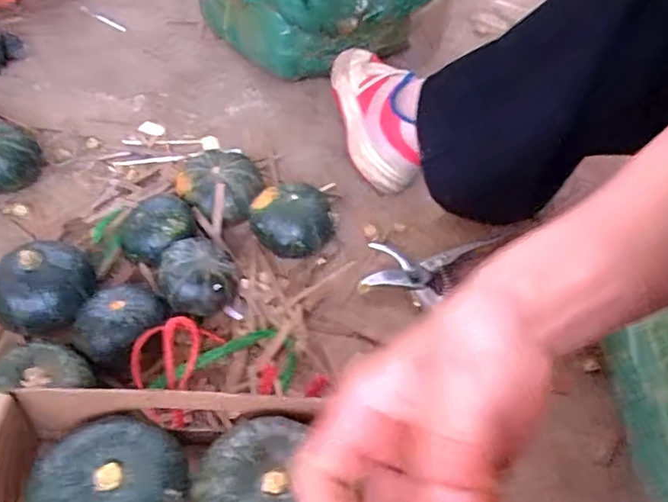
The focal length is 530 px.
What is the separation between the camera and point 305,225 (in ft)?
1.735

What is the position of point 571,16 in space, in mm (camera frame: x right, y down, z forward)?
(204, -201, 466)

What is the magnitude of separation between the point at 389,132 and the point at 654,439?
14.59 inches

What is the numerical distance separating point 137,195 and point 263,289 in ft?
0.561

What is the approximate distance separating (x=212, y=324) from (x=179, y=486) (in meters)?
0.194

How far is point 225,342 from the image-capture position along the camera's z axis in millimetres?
471

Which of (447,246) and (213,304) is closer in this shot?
(213,304)

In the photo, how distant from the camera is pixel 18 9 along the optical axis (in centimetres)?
80.9

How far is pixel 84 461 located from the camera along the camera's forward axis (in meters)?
0.301

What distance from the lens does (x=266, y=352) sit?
0.479 m

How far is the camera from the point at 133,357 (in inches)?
17.03

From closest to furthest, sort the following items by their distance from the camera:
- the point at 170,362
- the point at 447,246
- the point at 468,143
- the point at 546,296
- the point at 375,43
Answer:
1. the point at 546,296
2. the point at 170,362
3. the point at 468,143
4. the point at 447,246
5. the point at 375,43

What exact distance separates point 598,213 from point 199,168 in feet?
1.350

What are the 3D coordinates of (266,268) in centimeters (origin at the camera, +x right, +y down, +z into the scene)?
(-6.8, 1.7, 53.4)

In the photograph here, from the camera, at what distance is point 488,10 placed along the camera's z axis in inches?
37.27

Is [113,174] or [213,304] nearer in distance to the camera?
[213,304]

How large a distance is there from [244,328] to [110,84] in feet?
1.489

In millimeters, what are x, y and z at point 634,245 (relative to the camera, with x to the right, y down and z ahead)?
(135, -3, 246)

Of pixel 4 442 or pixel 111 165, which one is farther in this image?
pixel 111 165

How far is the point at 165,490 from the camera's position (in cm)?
30.2

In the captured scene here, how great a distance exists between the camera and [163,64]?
76.0cm

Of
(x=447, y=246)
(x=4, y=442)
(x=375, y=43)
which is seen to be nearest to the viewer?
(x=4, y=442)

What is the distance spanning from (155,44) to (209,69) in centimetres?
11.5
